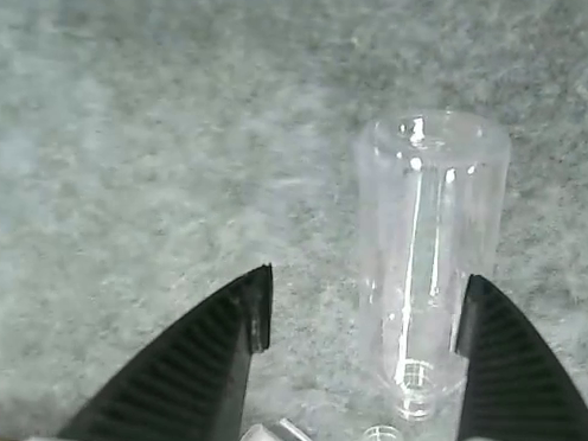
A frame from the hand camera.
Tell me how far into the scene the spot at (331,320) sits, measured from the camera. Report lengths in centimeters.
I'd estimate 21 centimeters.

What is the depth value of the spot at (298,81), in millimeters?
Depth: 177 millimeters.

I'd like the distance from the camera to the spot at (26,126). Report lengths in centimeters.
Estimated at 20 centimeters.

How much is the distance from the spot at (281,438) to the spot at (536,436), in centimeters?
Just about 17 centimeters.

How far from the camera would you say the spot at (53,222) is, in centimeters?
It's about 22 centimeters away.

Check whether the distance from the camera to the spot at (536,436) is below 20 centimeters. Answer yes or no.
yes

